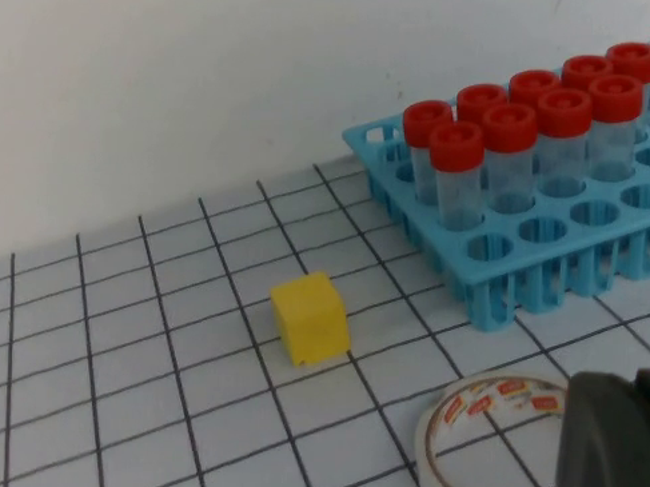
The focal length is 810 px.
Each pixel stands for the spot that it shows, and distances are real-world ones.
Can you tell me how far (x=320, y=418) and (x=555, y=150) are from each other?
208 mm

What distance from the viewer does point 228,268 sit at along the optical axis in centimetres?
58.1

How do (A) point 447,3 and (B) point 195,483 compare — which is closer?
(B) point 195,483

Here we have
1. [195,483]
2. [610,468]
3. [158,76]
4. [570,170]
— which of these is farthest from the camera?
[158,76]

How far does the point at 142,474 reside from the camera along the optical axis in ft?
1.407

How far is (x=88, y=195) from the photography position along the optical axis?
640mm

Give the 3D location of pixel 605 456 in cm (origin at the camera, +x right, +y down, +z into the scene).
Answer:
(3.2, 2.4, 9.3)

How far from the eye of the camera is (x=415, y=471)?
405 mm

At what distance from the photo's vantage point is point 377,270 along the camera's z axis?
1.812ft

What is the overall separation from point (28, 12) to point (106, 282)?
0.638 ft

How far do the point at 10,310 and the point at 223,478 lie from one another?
244mm

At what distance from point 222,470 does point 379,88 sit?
0.354 metres

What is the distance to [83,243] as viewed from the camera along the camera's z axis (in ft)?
2.096

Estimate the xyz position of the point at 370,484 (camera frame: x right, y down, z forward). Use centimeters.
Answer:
(2.2, 11.8, 40.2)

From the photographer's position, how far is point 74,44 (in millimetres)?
575

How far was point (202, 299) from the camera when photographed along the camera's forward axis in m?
0.553

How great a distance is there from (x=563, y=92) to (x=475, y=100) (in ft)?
0.177

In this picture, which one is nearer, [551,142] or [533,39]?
[551,142]

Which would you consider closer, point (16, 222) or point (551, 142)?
point (551, 142)

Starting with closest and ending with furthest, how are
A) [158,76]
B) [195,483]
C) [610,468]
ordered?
[610,468], [195,483], [158,76]

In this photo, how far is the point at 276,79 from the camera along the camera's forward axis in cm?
63.4

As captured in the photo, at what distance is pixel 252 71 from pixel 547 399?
0.340 meters

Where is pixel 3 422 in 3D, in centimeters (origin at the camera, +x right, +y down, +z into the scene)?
(-18.8, 10.5, 47.9)
